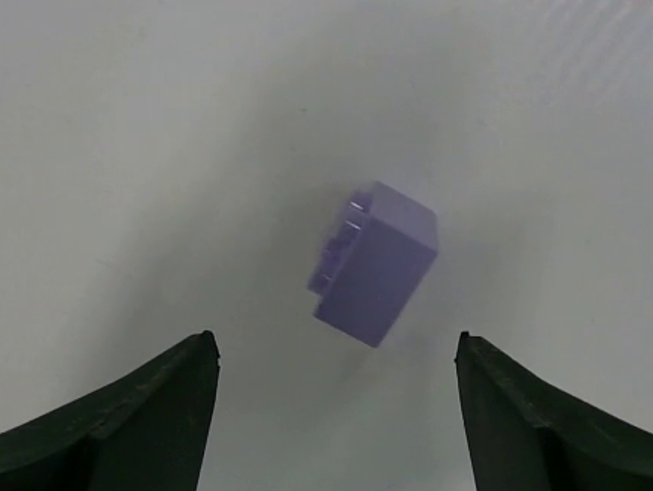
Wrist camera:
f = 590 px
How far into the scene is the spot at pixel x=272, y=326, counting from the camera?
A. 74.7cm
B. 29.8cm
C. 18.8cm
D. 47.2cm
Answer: C.
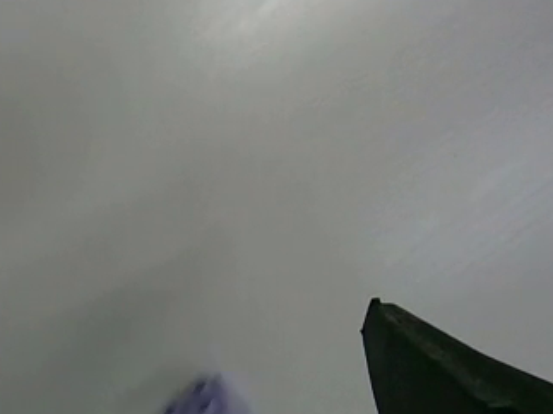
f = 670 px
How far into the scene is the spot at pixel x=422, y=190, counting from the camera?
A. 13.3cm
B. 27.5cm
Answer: B.
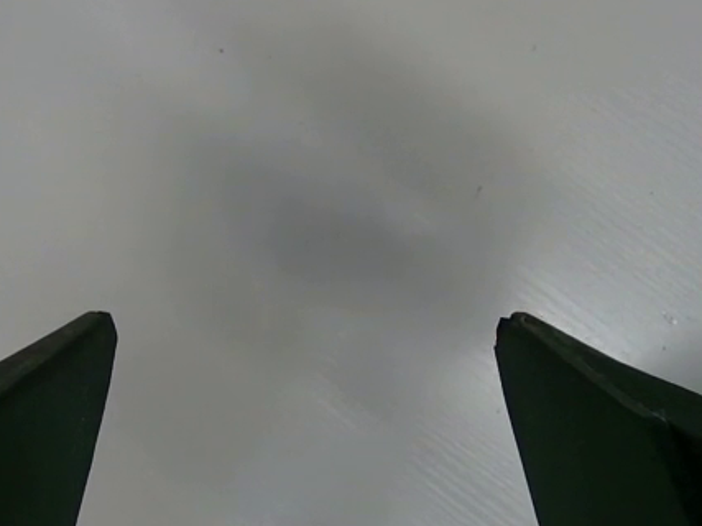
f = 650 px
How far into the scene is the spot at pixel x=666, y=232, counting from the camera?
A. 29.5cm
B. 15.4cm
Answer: A.
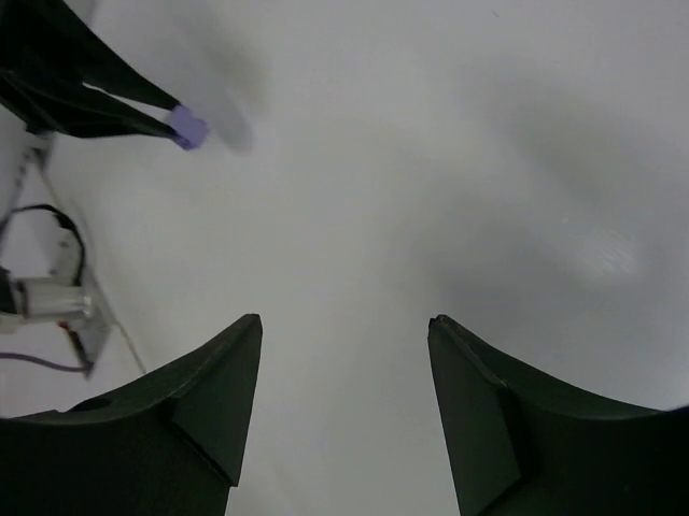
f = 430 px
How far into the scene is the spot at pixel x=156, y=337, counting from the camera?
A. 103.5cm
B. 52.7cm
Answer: B.
